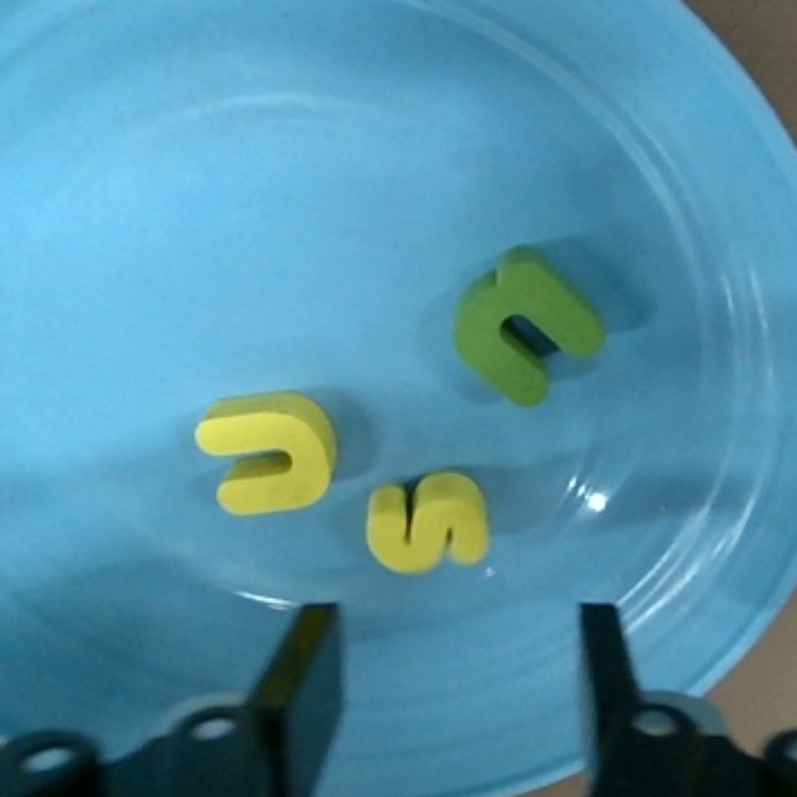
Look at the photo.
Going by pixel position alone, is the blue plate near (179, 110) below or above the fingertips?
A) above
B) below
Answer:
A)
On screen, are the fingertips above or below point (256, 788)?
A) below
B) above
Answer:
B)
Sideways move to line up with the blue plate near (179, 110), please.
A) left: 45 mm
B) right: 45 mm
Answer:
A)
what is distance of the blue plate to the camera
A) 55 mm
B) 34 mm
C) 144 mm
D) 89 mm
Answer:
C)
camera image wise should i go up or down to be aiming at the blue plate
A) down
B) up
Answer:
B)
